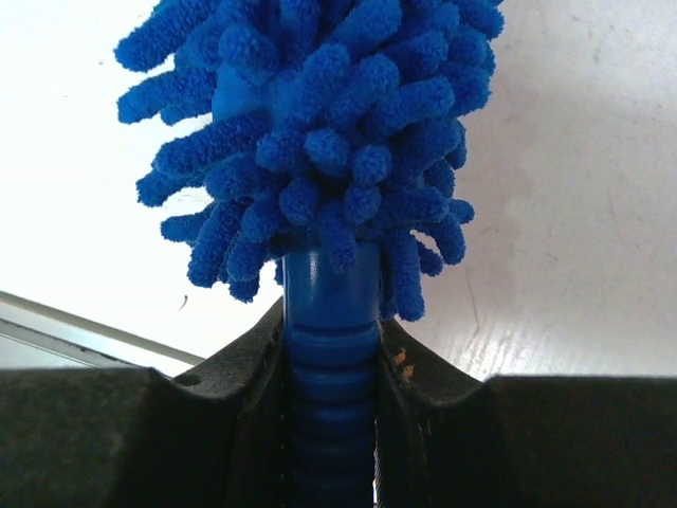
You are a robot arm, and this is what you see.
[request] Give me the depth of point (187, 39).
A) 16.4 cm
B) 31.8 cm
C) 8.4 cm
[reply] C
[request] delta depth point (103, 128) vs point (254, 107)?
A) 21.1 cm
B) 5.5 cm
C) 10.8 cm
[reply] C
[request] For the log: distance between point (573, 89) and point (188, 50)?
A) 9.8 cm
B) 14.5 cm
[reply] B
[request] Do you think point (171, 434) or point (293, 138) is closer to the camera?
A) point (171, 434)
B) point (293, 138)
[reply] A
